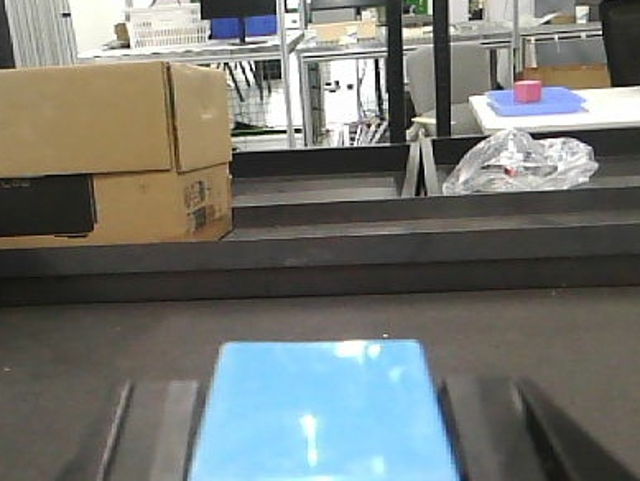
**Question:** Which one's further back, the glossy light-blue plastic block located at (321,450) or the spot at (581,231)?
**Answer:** spot at (581,231)

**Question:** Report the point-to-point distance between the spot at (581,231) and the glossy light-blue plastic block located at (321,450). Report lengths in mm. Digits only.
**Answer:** 872

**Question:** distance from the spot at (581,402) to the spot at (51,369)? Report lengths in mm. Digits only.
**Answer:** 519

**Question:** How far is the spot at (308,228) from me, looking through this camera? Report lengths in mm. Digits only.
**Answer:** 1156

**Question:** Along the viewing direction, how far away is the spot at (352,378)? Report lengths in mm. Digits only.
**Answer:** 101

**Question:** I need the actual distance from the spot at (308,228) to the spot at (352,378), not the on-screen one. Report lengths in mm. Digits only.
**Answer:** 1056

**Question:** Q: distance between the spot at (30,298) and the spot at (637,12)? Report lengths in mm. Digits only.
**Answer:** 2391

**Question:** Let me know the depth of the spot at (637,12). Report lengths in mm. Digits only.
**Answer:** 2749

